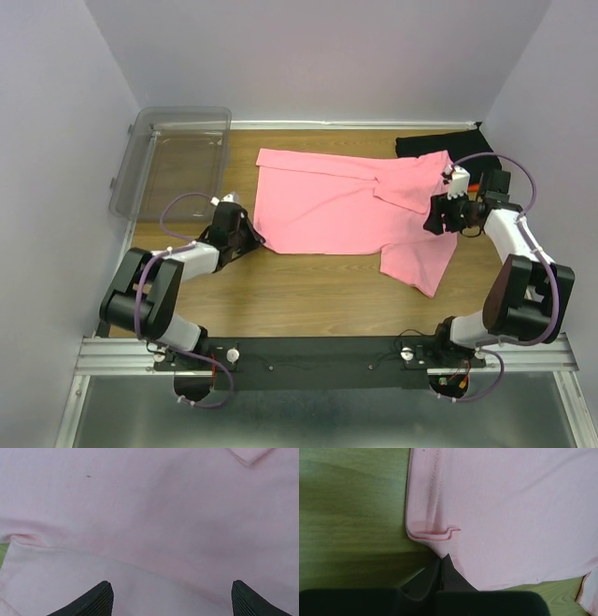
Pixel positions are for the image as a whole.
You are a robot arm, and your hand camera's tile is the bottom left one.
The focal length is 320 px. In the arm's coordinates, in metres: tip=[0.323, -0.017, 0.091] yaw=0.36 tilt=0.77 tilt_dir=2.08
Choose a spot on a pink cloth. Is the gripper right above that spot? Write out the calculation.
Pink cloth: at (125, 473)
Spot straight below the gripper: (190, 562)
Gap right in the image: about -0.045 m
Gap up in the image: about 0.062 m
Image right, in the arm's axes = (cos(yaw), sin(yaw)) = (cos(0.36), sin(0.36)) = (0.936, 0.352)
Image up, in the arm's axes = (-sin(yaw), cos(yaw)) = (-0.352, 0.936)
Move = gap right * image right + gap up * image up = -0.045 * (0.936, 0.352) + 0.062 * (-0.352, 0.936) = (-0.064, 0.042) m
Goal = tip + move = (0.323, -0.017) + (-0.064, 0.042) = (0.259, 0.025) m
Length of the move = sqrt((-0.064)^2 + 0.042^2) = 0.077 m
Lined up (within 0.02 m)? 0.077 >= 0.02, so no
